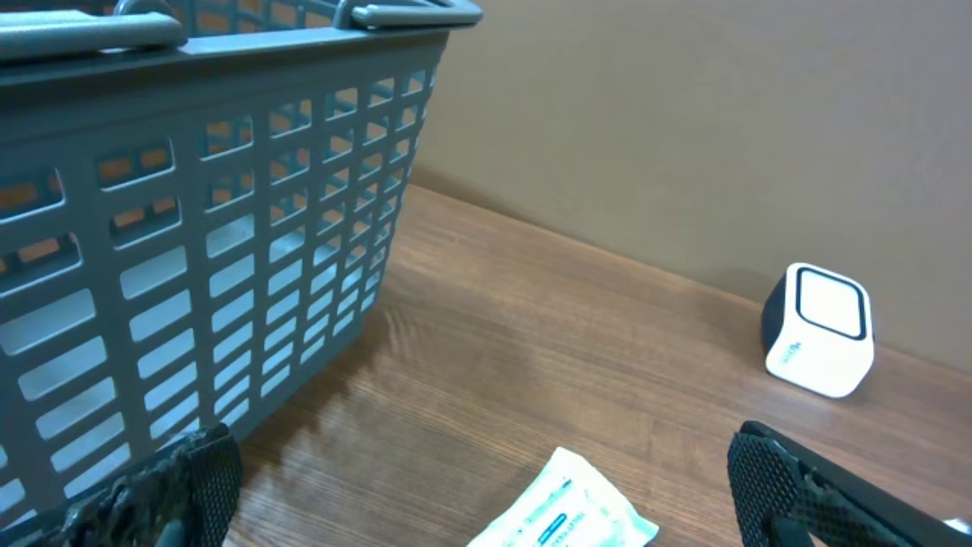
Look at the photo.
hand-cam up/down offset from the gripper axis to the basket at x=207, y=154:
Up by 1.2 inches
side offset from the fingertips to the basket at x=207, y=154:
Left by 4.3 inches
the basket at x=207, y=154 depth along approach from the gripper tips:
4.8 inches
